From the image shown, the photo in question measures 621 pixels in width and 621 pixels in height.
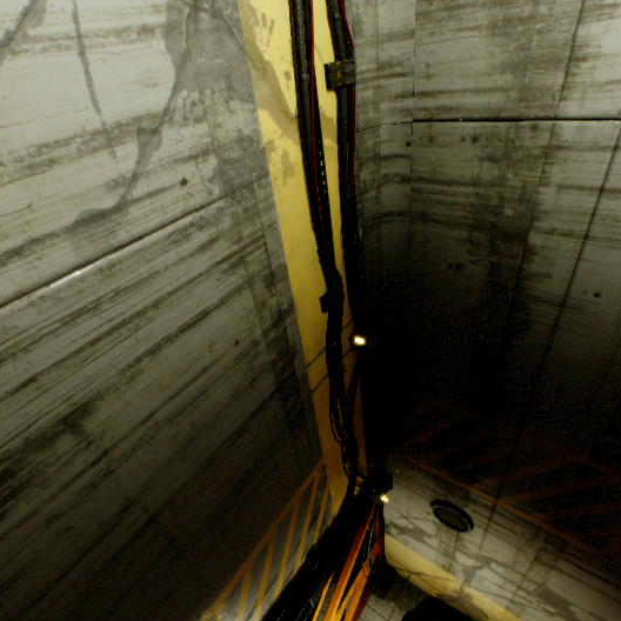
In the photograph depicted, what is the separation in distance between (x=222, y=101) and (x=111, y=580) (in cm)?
357

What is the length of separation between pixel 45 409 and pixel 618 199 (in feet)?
14.9

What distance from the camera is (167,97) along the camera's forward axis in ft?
7.36

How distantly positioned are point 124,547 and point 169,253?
2.27 m

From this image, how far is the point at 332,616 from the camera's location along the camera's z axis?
26.1 ft

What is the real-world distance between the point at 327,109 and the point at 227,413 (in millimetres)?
2873

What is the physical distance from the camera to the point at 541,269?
12.9ft

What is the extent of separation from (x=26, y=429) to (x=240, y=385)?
166cm

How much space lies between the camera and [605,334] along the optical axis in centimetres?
390

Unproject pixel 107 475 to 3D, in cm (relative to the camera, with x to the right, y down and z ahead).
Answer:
(-140, 114, 253)

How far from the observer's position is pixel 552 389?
460 cm

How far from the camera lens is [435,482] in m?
7.14

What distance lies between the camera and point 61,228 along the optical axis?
1961 millimetres

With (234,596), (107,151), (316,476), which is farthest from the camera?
(316,476)

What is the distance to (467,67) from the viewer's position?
135 inches

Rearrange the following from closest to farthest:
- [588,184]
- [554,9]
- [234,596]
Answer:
[554,9] → [588,184] → [234,596]

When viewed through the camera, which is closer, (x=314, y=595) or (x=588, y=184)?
(x=588, y=184)

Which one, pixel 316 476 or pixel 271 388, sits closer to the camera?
pixel 271 388

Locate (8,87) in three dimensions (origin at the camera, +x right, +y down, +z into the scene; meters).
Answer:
(-1.31, -0.96, 1.67)

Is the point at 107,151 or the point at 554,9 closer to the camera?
the point at 107,151

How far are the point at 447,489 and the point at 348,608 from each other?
17.1ft

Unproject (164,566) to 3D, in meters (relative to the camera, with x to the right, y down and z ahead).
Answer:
(-1.29, 2.26, 3.21)

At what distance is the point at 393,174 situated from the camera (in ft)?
14.1
